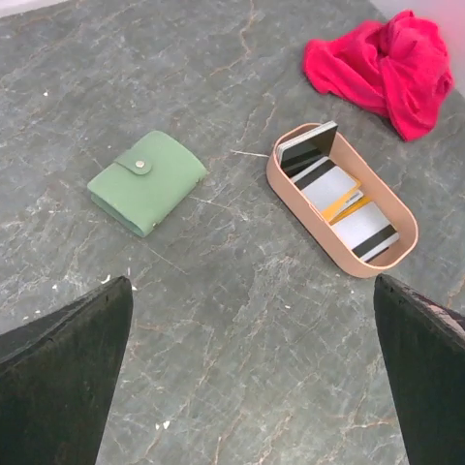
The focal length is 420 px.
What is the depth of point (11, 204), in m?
0.411
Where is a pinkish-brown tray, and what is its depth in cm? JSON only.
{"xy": [345, 155], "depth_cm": 50.7}
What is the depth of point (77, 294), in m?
0.393
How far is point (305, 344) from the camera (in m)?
0.430
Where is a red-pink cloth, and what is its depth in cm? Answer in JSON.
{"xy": [382, 67], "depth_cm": 54.2}
